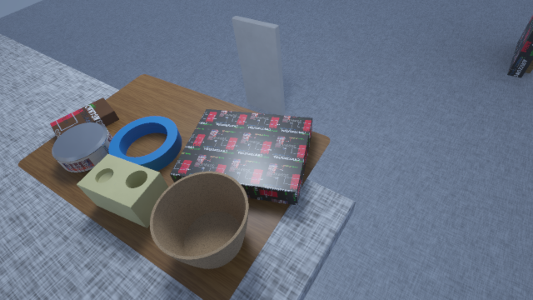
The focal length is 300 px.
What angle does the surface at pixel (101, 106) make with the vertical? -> ~90°
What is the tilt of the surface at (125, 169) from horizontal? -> ~0°
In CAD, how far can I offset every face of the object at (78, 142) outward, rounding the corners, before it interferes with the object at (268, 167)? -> ~13.5 cm
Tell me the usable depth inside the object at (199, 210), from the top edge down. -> ~6.3 cm
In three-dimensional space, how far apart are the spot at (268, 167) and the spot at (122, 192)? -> ~18.5 cm
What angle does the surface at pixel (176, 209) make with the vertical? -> ~13°
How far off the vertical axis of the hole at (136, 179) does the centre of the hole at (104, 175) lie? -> ~4.8 cm
